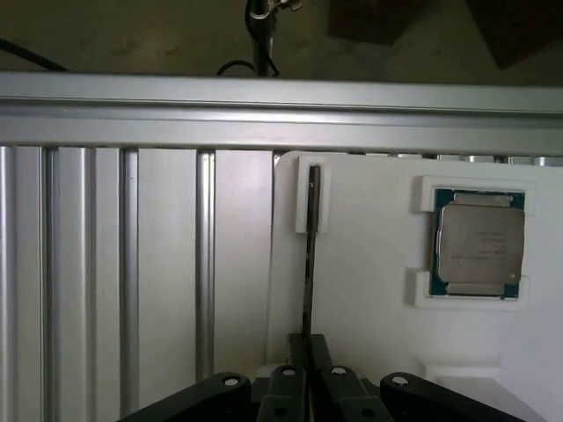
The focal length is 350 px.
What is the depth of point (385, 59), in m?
1.056
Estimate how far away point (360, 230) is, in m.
0.177
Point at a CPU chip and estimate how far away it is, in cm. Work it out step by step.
Location: (478, 254)
Opposite edges: (475, 296), (480, 191)
Span in the image = √((480 − 475)² + (296 − 191)²) = 105 px
Actual span ≈ 5.1 cm
Distance = focal length × actual span ÷ span in the image = 350 × 5.1 ÷ 105 = 17.0 cm
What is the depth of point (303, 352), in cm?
13.5
